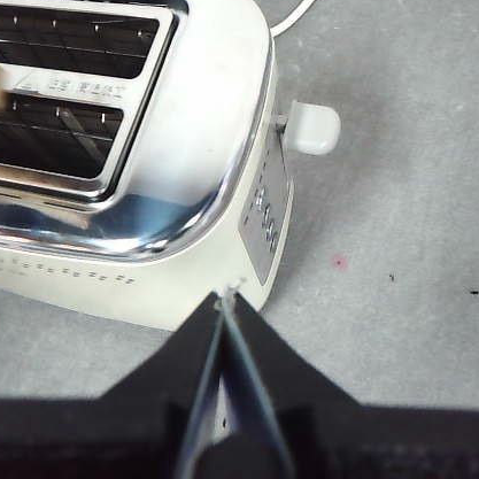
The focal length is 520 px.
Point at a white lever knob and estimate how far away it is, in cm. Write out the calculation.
Location: (314, 125)
Endpoints: (286, 124), (339, 134)
Span in the image = √((339 - 286)² + (134 - 124)²) = 54 px
True span ≈ 2.8 cm
Distance = focal length · true span / span in the image = 520 · 2.8 / 54 = 27.0 cm
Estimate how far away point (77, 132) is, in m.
0.27
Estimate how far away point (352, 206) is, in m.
0.39
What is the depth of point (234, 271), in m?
0.27
